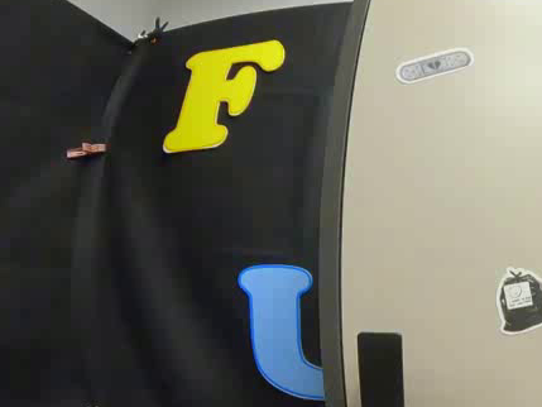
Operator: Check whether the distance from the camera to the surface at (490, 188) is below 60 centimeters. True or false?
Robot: true
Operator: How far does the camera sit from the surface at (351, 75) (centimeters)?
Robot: roughly 34.6 centimeters
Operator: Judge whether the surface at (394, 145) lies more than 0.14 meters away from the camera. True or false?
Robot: true
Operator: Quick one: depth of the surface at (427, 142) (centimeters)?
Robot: roughly 29.8 centimeters
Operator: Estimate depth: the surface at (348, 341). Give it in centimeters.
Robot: roughly 29.1 centimeters
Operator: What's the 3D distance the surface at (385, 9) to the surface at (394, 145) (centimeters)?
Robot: roughly 17.1 centimeters
